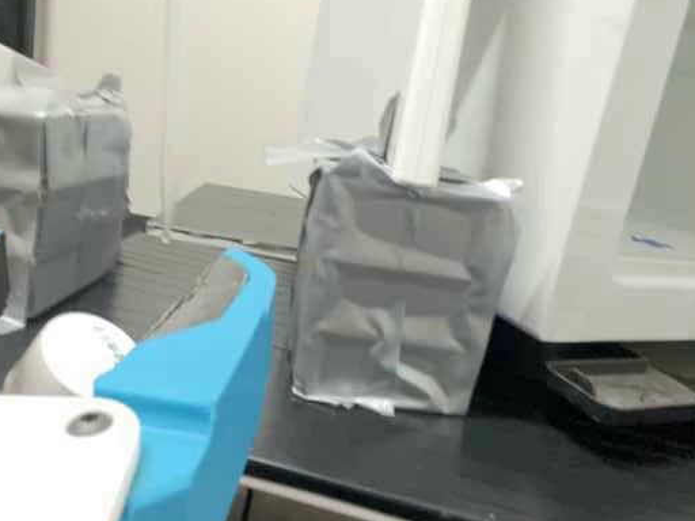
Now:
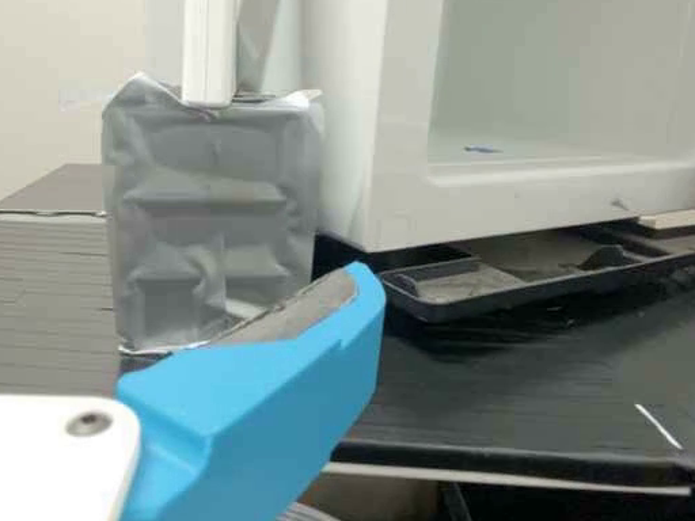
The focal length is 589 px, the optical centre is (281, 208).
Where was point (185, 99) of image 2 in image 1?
[395, 176]
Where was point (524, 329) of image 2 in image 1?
[693, 443]
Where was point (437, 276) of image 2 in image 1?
[605, 373]
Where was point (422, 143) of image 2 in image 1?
[614, 241]
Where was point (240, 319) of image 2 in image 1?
[408, 384]
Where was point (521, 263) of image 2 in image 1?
[685, 368]
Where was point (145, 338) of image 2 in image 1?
[317, 385]
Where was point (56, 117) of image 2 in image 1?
[190, 132]
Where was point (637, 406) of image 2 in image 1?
out of view
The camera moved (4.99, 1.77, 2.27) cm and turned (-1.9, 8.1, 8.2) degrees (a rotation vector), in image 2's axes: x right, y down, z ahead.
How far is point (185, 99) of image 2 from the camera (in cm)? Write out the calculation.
In image 1: (395, 176)
Lens distortion: small
Without the rotation = (395, 176) rotated by (1.9, -8.1, -8.2) degrees = (304, 147)
Disparity in x = 304 - 185 = 119 px
Pixels from centre = 304 - 281 = 23 px
Depth = (focal length * move right - pixels from centre * move ahead) / disparity = (589 * 4.99 - 23 * 2.27) / 119 = (2939.11 - 52.21) / 119 = 2886.9 / 119 = 24.3 cm
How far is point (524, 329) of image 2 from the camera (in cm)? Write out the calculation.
In image 1: (693, 443)
Lens distortion: small
Without the rotation = (693, 443) rotated by (1.9, -8.1, -8.2) degrees = (600, 353)
Disparity in x = 600 - 524 = 76 px
Pixels from centre = 600 - 281 = 319 px
Depth = (focal length * move right - pixels from centre * move ahead) / disparity = (589 * 4.99 - 319 * 2.27) / 76 = (2939.11 - 724.13) / 76 = 2214.98 / 76 = 29.1 cm
